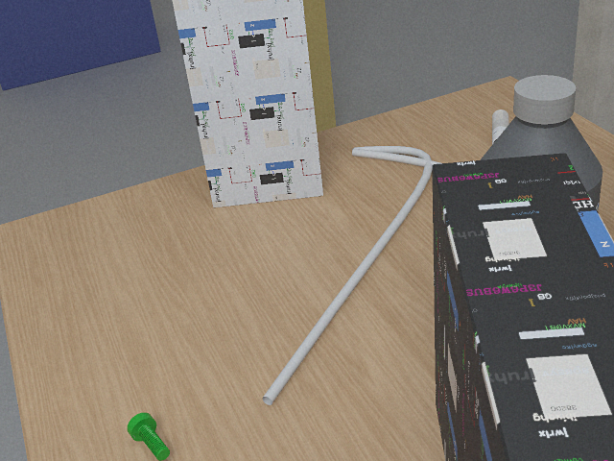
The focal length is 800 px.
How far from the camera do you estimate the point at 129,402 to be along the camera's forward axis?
18.52 inches

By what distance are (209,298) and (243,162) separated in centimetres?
12.2

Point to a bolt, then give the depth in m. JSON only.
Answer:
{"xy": [148, 434], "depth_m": 0.434}

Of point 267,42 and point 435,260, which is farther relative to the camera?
point 267,42

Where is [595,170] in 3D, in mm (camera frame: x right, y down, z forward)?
(149, -31, 416)

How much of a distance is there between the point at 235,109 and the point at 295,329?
179 millimetres

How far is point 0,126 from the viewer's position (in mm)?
2590

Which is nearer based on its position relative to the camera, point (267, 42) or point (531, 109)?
point (531, 109)

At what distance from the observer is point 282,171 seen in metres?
0.622

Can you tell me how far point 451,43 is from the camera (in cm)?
277.4

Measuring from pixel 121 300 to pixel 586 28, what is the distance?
155.6 cm

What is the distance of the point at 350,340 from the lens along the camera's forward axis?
495mm

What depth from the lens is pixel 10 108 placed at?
8.867ft

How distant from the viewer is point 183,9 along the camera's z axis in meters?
0.547

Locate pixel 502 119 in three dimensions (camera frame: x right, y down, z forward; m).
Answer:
(0.166, -0.094, 0.681)

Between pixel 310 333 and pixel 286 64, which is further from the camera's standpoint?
pixel 286 64

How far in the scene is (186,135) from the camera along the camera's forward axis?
2399 millimetres

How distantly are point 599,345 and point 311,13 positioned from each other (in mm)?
1881
